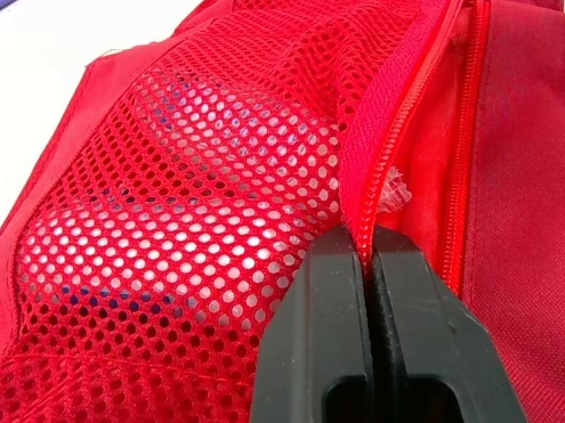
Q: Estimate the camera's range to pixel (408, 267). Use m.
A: I'd estimate 0.071 m.
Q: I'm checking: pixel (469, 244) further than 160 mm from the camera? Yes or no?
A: No.
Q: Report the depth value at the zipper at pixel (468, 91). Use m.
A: I'd say 0.133 m.
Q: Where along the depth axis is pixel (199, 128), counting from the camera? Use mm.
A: Pixel (199, 128) sits about 128 mm away.
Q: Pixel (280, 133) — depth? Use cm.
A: Around 12.0 cm.
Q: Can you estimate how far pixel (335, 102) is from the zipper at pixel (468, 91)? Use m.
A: 0.044 m or so.
